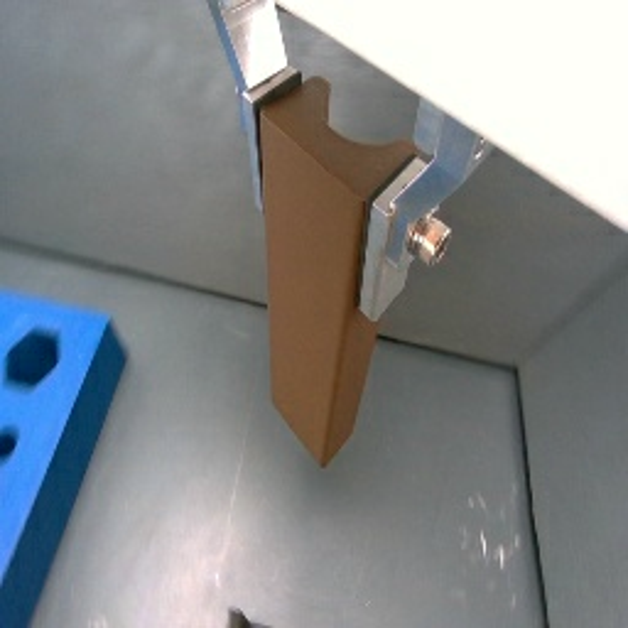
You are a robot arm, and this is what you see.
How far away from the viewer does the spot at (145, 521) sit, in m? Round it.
0.30 m

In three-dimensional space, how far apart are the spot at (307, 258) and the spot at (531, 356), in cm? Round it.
32 cm

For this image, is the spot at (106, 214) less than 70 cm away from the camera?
Yes

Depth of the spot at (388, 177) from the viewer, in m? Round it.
0.11 m

